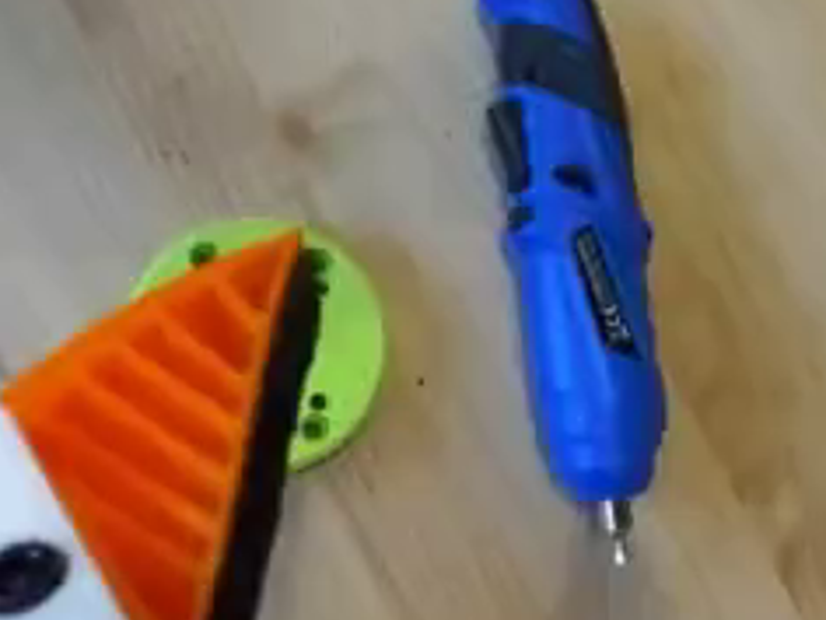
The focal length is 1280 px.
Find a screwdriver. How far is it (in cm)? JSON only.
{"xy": [558, 127], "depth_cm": 46.7}
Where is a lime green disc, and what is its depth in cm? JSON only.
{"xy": [348, 355], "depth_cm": 44.5}
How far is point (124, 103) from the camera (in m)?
0.458
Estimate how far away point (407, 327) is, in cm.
47.4
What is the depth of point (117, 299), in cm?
44.3
